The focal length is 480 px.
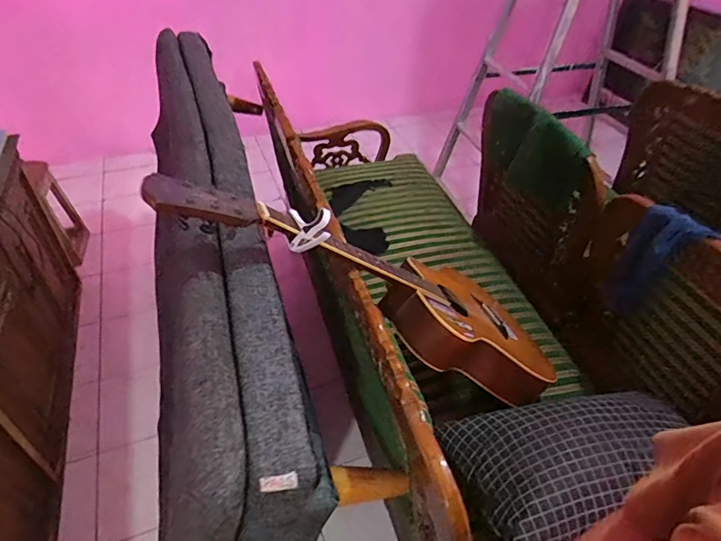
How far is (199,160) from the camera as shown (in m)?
1.001

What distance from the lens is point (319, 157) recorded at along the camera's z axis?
2082mm

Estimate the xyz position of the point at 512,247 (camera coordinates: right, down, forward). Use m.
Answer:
(0.550, -0.082, 1.748)

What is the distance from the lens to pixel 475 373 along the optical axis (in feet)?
3.393

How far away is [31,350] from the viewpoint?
1.441m

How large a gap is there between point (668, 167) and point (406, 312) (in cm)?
162.6

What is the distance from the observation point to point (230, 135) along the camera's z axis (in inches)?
45.38

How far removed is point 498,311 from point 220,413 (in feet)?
2.812

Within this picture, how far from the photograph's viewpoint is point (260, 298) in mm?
712

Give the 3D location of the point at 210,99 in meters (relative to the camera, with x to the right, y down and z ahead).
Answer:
(-0.380, -0.434, 1.227)

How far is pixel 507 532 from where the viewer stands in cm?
85.2

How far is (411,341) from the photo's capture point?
3.414 feet

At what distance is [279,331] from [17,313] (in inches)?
45.45

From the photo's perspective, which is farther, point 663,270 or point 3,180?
point 3,180

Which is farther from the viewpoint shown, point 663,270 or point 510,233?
point 510,233

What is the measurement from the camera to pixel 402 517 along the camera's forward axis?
3.645 feet

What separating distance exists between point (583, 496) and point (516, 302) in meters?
0.657

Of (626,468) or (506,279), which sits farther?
(506,279)

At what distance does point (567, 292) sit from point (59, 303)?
5.918 feet

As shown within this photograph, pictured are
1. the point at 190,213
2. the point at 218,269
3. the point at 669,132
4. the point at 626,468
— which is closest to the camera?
the point at 190,213

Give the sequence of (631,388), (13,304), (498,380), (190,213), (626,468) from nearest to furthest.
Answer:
(190,213) < (626,468) < (498,380) < (631,388) < (13,304)

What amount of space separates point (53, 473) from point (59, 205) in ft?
4.298

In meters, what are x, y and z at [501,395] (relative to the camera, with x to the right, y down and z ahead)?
(0.306, 0.270, 1.052)
